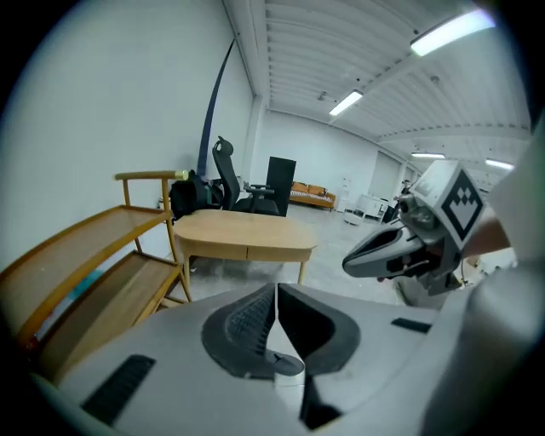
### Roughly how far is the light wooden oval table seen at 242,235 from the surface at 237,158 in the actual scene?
about 2.18 metres

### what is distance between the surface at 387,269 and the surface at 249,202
about 1.42 metres

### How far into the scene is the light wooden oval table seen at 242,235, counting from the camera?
about 0.77 metres

